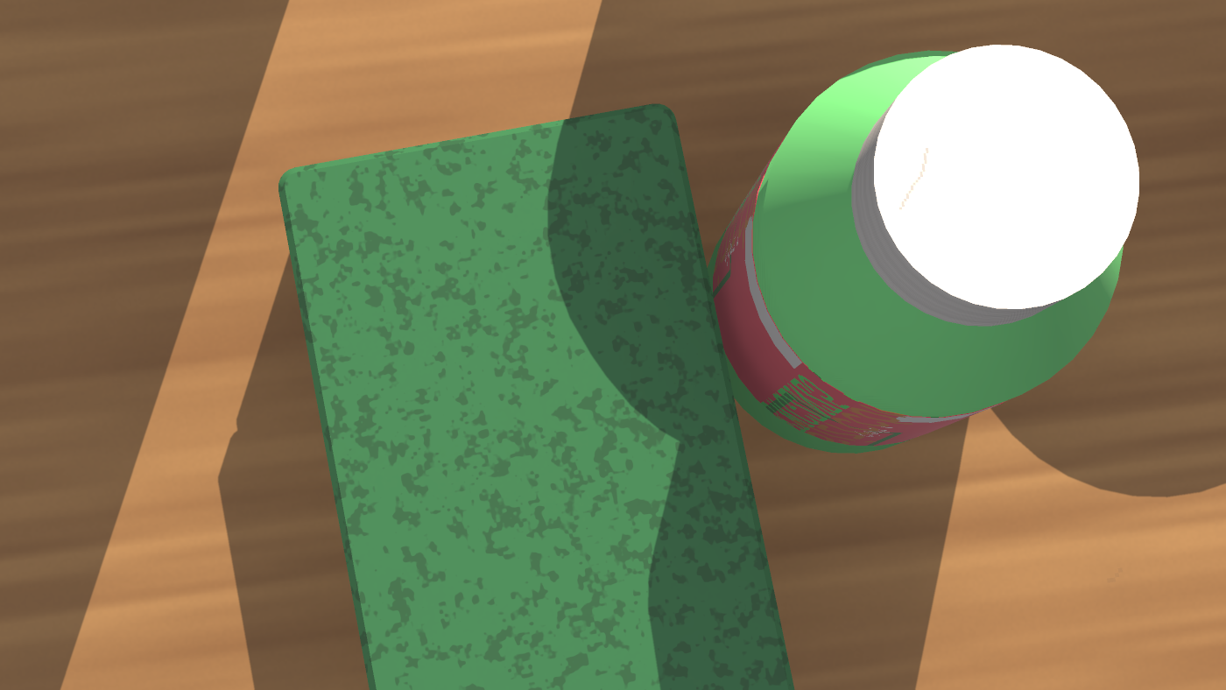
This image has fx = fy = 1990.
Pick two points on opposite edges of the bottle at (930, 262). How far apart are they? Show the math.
Actual span ≈ 4.5 cm
Edges: (858, 69), (985, 408)
Span in pixels = √((985 - 858)² + (408 - 69)²) = 362 px
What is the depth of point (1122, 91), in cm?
32.5
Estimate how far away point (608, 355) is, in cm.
28.1
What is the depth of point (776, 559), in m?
0.311
